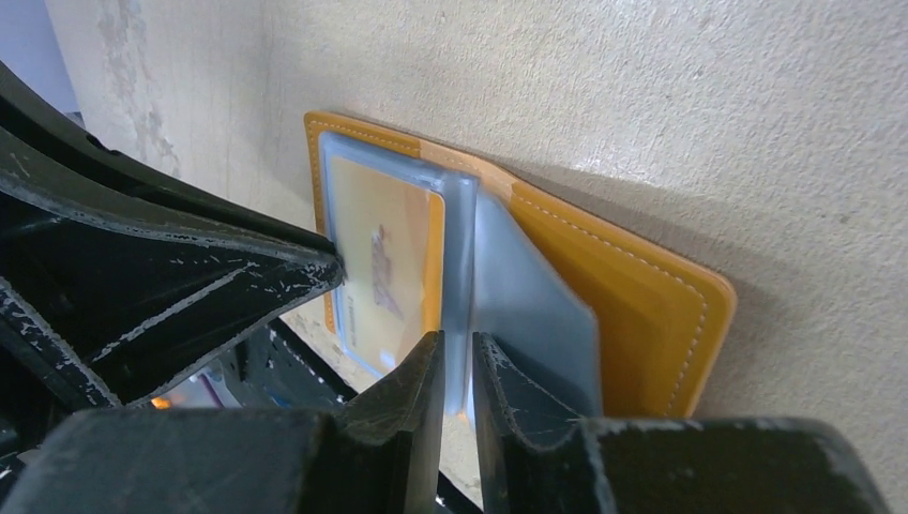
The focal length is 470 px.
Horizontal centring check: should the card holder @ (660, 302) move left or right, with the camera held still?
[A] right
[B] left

B

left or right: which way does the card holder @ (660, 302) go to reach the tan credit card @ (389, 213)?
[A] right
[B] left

B

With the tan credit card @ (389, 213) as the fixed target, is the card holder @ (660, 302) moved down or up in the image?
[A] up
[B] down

A

